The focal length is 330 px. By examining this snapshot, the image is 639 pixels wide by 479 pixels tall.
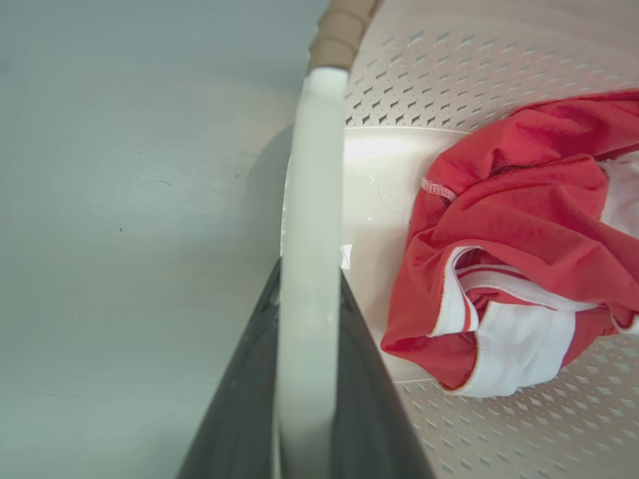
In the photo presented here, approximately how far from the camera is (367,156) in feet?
0.71

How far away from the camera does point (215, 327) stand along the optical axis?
21.0 cm

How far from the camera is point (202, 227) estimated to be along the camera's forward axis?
20.2cm

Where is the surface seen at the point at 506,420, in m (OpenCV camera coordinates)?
(0.121, 0.117, 0.216)

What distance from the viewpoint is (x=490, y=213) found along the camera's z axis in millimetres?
190

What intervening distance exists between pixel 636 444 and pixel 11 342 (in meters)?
0.37

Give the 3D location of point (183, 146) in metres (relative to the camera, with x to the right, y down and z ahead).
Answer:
(-0.083, -0.057, 0.194)

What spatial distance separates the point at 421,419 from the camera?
0.21 metres

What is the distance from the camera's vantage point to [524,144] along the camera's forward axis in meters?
0.20

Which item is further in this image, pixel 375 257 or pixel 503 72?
pixel 375 257

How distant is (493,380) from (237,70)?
9.44 inches

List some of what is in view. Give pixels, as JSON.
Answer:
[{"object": "white loop handle", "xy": [311, 167]}]

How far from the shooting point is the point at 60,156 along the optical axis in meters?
0.18

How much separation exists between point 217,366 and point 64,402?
94 mm

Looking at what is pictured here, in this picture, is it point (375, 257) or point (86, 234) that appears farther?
point (375, 257)

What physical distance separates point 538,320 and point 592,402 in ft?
0.30

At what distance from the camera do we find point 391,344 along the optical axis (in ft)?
0.66
